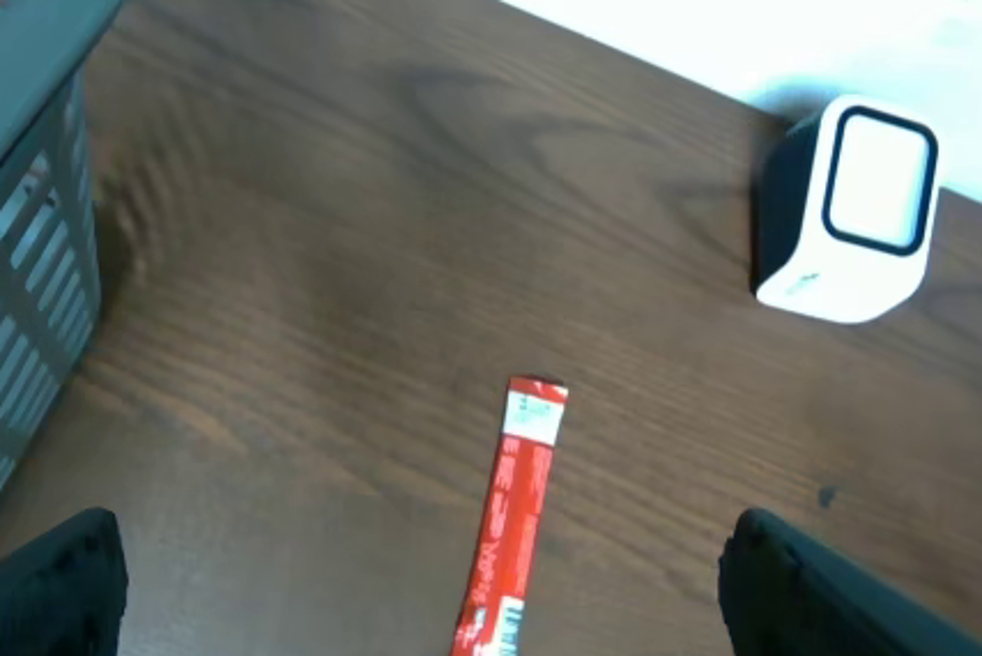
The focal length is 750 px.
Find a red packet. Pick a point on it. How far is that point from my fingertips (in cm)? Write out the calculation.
Where the fingertips would meet: at (414, 548), depth ≈ 9.5 cm
Red packet: at (486, 643), depth ≈ 37.9 cm
Forward = object depth - fingertip depth = 37.9 - 9.5 = 28.4 cm
Right of the fingertips ≈ 3.4 cm
Down from the fingertips ≈ 14.9 cm
Total distance = sqrt(forward^2 + right^2 + down^2) = sqrt(28.4^2 + 3.4^2 + 14.9^2) = 32.3 cm
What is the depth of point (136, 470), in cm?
37.3
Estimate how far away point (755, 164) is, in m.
0.536
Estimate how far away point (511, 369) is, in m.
0.439
